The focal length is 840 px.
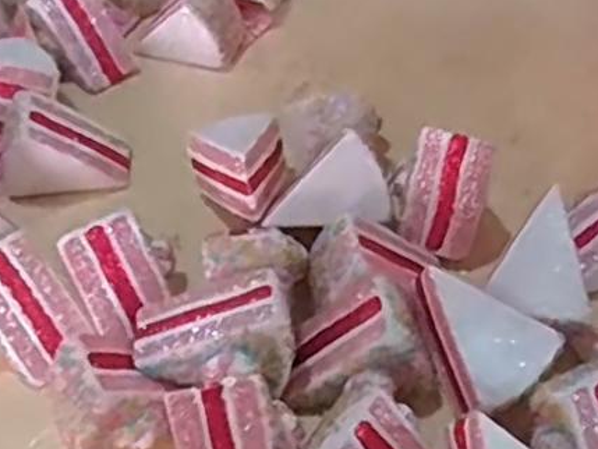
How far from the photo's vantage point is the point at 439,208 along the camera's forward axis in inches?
22.57

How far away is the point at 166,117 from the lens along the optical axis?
0.714 m

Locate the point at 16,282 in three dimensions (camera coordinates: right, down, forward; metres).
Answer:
(-0.177, 0.037, 0.533)

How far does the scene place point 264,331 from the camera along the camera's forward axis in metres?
0.481

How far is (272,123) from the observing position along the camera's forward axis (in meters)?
0.624

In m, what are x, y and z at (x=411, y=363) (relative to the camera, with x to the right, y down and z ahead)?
(0.067, 0.083, 0.493)

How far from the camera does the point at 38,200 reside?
65.3 cm

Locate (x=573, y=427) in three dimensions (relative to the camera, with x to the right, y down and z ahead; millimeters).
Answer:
(150, 111, 448)

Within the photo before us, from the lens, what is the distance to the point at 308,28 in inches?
32.50

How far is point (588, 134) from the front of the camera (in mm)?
693

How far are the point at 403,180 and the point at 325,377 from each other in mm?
159

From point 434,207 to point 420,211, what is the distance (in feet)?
0.037

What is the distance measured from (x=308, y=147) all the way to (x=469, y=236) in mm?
136

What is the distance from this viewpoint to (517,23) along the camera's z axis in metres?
0.836

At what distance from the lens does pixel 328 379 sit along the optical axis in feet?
1.642
